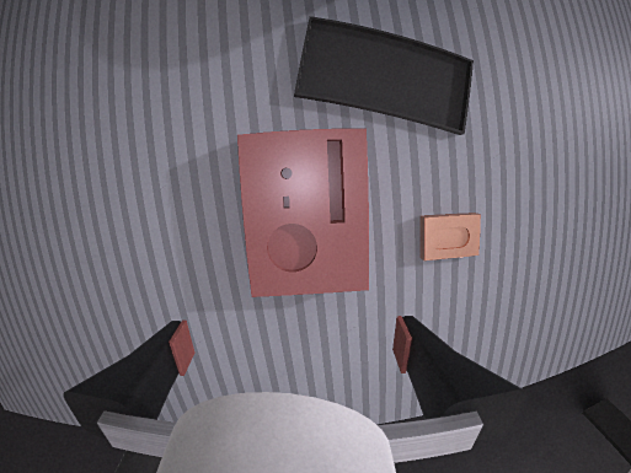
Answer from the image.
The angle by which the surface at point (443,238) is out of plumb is 90°.
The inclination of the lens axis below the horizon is 78°.
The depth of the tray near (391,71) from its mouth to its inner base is 0.3 inches.
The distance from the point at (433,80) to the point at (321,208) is 6.3 inches.
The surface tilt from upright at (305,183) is 90°.
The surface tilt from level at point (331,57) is 0°.
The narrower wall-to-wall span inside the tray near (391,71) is 2.8 inches.
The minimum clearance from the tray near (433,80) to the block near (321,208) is 0.9 inches.
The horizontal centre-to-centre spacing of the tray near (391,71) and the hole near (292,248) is 6.8 inches.
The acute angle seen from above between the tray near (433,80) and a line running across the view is 9°.
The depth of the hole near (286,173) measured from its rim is 0.7 inches.
